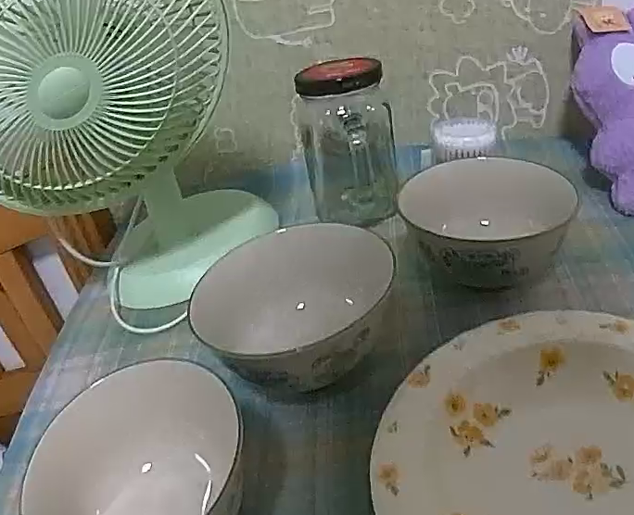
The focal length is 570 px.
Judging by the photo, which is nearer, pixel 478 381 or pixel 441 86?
pixel 478 381

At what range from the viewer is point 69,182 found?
0.375m

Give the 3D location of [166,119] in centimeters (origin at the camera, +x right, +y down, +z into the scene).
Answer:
(-10.6, -9.8, 37.6)

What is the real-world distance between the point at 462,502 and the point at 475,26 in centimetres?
45.9

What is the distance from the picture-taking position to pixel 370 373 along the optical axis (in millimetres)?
353

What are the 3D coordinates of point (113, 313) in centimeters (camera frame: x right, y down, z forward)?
(-17.7, 3.7, 47.0)

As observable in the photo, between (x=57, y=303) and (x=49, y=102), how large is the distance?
46.9 centimetres

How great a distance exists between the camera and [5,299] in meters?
0.706

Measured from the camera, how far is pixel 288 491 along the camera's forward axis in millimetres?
293

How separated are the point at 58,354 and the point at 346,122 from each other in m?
0.305

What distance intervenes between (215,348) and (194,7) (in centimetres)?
21.7

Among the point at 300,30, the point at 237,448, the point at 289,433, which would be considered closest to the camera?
the point at 237,448

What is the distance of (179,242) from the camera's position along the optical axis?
51.7 centimetres

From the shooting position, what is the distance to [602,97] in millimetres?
457

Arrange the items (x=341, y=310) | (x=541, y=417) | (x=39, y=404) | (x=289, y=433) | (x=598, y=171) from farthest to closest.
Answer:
1. (x=598, y=171)
2. (x=39, y=404)
3. (x=341, y=310)
4. (x=289, y=433)
5. (x=541, y=417)

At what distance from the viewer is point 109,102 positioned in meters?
0.348

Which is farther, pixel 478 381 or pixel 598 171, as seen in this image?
pixel 598 171

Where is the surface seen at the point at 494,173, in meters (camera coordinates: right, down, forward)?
(0.130, -0.067, 0.419)

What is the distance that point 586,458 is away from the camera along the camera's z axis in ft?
0.835

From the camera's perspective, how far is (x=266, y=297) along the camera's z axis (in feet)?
1.224

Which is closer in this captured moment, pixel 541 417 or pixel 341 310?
pixel 541 417

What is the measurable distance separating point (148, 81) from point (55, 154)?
0.254 feet

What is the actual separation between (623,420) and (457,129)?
0.956 feet
